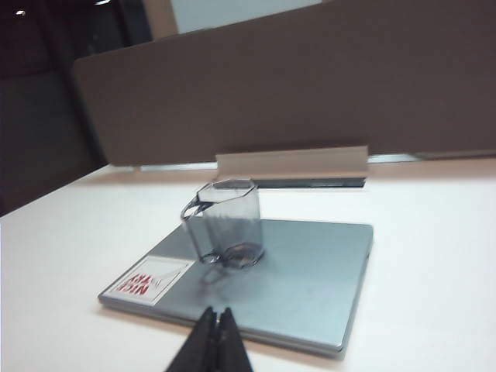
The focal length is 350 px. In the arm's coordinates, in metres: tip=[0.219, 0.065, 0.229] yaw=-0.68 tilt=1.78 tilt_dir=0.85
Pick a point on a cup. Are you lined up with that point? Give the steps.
Cup: pixel (221, 220)
Where the gripper would land, going straight down: below the picture
Gap right in the picture ~ -0.056 m
Gap up in the picture ~ 0.319 m
Picture right, in the arm's axes = (cos(yaw), sin(yaw)) = (cos(-0.68), sin(-0.68)) = (0.778, -0.629)
Picture up, in the arm's axes = (-sin(yaw), cos(yaw)) = (0.629, 0.778)
Move = gap right * picture right + gap up * picture up = -0.056 * (0.778, -0.629) + 0.319 * (0.629, 0.778) = (0.157, 0.283) m
New position = tip + move = (0.219, 0.065) + (0.157, 0.283) = (0.376, 0.348) m
Distance to move = sqrt(0.157**2 + 0.283**2) = 0.324 m
Lined up (within 0.02 m)? 0.324 >= 0.02, so no
